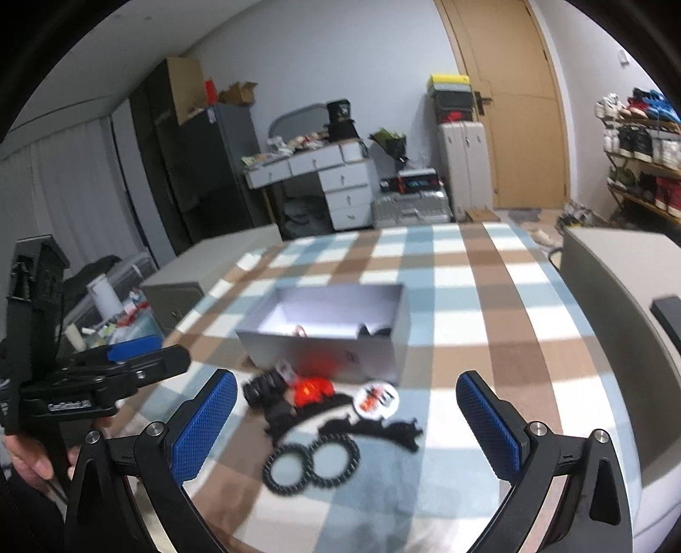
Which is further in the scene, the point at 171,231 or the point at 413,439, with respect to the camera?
the point at 171,231

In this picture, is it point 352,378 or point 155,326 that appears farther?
point 155,326

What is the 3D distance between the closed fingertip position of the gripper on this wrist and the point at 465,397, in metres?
0.058

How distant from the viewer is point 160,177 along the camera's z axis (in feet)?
6.638

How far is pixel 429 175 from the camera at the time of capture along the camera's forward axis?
1.334 meters

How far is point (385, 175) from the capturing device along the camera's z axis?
1.957 metres

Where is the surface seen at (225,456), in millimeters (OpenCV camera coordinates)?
(-122, 161, 205)

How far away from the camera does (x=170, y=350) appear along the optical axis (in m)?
0.133

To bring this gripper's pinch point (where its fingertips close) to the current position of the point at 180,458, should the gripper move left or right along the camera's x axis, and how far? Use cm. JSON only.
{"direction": "left", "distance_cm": 5.2}

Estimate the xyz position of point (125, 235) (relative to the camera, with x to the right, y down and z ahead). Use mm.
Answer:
(-2849, -766, 2399)

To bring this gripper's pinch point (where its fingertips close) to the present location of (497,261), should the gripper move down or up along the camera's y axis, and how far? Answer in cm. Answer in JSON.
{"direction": "up", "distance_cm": 9.6}

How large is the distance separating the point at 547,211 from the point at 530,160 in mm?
458

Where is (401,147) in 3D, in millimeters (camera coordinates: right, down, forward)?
(392, -1092, 1694)

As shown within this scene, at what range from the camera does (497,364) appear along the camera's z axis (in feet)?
0.766

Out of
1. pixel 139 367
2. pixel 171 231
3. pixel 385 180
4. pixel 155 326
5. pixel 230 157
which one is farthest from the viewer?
pixel 171 231

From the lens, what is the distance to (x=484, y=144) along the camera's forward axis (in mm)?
1268

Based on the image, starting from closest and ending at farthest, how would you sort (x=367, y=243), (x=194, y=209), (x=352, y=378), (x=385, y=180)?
(x=352, y=378) → (x=367, y=243) → (x=385, y=180) → (x=194, y=209)

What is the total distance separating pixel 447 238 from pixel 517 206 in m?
1.930

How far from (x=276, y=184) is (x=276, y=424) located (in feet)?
7.633

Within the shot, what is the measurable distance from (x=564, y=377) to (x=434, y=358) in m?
0.148

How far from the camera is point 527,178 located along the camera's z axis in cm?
167.9

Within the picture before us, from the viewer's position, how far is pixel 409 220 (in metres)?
1.489

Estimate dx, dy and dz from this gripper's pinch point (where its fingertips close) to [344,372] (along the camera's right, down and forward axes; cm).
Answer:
(-0.5, 4.2, 13.0)

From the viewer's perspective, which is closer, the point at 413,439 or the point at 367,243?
the point at 413,439

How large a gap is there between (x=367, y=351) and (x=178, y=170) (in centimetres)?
269.8

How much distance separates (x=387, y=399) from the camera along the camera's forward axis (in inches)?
9.11

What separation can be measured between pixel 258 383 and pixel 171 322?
67.8 cm
